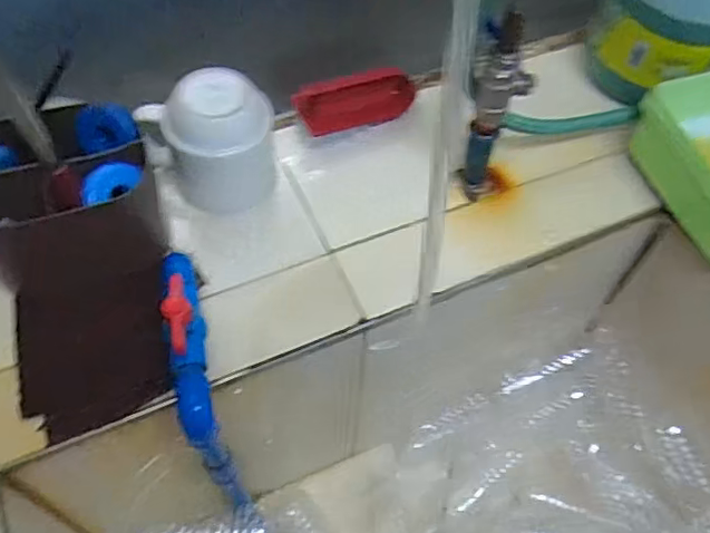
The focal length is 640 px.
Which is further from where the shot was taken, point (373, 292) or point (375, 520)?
point (375, 520)

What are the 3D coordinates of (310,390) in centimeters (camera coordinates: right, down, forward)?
(-5.8, 16.2, 83.4)

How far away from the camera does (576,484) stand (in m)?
0.797

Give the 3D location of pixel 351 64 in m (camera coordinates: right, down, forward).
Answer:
(-0.004, -0.240, 0.756)

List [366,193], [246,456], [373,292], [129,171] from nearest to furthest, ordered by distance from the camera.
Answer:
1. [129,171]
2. [373,292]
3. [366,193]
4. [246,456]

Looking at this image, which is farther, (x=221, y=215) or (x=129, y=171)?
(x=221, y=215)

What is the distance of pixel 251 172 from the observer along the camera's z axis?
25.00 inches

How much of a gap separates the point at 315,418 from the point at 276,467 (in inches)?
3.08

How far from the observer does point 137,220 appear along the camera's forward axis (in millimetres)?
570

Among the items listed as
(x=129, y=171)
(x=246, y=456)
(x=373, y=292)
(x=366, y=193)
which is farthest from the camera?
(x=246, y=456)

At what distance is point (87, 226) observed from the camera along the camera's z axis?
21.96 inches

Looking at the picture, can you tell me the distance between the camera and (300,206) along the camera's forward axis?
0.641 m

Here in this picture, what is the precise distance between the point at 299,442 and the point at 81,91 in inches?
19.84

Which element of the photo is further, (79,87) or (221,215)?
(221,215)

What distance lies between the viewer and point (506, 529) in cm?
80.1

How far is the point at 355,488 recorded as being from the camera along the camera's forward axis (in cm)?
84.2

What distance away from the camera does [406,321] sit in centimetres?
86.4

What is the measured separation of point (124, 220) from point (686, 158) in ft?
1.688

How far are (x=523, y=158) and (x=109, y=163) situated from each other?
0.431 metres

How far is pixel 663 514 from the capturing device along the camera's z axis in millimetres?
736

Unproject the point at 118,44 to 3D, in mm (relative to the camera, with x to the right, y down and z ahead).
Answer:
(-199, -187, 538)

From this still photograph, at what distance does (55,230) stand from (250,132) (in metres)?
0.187

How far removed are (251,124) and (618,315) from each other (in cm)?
52.5
